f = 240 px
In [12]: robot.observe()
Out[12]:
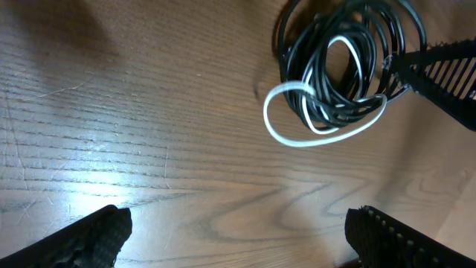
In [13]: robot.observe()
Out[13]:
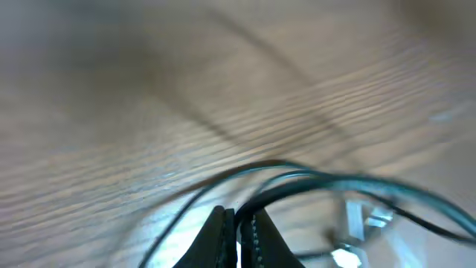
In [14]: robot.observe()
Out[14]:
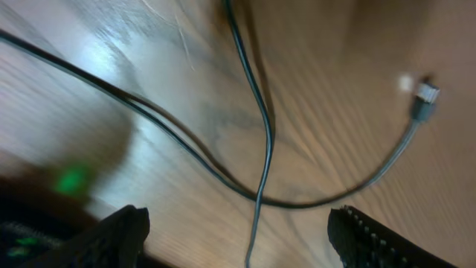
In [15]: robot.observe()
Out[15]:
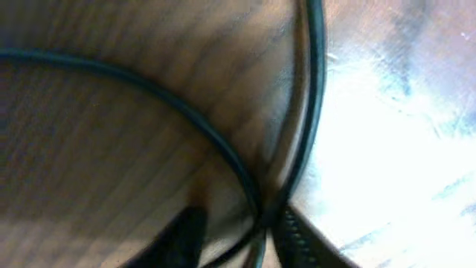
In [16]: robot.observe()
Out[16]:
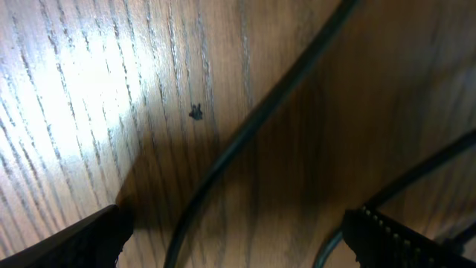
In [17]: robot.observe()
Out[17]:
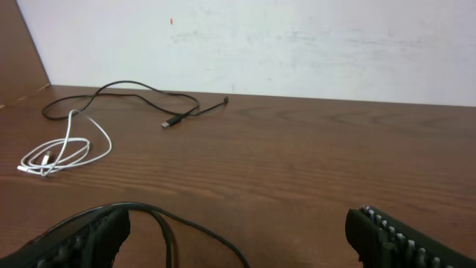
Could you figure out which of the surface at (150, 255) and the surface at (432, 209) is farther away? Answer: The surface at (432, 209).
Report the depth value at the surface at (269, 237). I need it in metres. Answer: About 0.271 m.
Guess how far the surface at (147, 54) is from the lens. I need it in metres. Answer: About 0.585 m.
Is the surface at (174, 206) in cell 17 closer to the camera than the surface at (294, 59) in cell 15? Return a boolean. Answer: False
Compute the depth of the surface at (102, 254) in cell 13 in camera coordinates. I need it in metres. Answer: About 0.176 m.
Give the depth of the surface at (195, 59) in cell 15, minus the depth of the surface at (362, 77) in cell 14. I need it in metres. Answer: -0.107 m.
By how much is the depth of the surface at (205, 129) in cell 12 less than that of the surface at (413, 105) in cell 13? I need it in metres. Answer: 0.088 m.
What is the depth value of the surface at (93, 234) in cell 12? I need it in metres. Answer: About 0.077 m.
